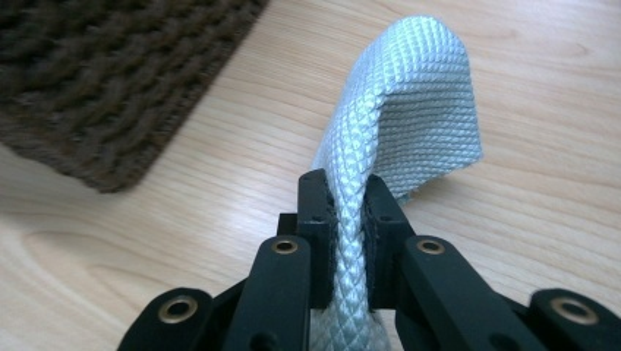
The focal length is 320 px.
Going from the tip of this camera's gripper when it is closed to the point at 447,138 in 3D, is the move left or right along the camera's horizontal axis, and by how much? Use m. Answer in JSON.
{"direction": "right", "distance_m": 0.044}

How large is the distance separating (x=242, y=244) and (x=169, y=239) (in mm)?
36

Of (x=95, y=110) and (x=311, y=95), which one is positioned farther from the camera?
(x=311, y=95)

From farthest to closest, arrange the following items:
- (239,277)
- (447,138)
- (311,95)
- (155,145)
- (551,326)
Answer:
(311,95) → (155,145) → (239,277) → (447,138) → (551,326)

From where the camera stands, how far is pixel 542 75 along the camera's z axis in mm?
190

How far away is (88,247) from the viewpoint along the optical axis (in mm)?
151

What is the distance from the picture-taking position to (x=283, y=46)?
20.7cm

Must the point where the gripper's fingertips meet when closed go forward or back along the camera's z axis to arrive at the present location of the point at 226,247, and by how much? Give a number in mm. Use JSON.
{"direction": "forward", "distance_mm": 37}

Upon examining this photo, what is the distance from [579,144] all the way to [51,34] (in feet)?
0.789

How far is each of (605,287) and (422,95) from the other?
0.126m

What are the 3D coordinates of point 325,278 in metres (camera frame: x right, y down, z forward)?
(0.004, 0.025, 0.078)

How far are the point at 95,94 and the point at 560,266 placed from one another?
0.211 meters

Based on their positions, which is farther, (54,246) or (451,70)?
(54,246)

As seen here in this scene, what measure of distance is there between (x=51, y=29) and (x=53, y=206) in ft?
0.315

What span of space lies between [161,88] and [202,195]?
0.186 feet

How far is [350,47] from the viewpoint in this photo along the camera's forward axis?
20.4cm

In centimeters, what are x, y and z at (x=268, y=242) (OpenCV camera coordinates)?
(-0.9, 1.5, 7.2)

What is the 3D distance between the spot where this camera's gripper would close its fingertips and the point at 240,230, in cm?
6.1

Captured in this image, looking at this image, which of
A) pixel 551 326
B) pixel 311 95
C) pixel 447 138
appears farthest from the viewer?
pixel 311 95

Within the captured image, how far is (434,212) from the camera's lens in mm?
154

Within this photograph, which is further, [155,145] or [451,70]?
[155,145]

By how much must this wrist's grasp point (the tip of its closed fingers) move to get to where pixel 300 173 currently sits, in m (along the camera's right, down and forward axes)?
(-0.013, -0.008, 0.053)

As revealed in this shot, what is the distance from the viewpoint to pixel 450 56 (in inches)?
3.71

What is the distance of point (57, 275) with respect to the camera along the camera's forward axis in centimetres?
14.5

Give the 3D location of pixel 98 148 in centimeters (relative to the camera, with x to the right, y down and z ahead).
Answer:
(-9.1, -1.2, 13.6)

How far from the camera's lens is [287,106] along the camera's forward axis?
0.185 meters

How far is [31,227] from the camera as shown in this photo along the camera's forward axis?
15.6cm
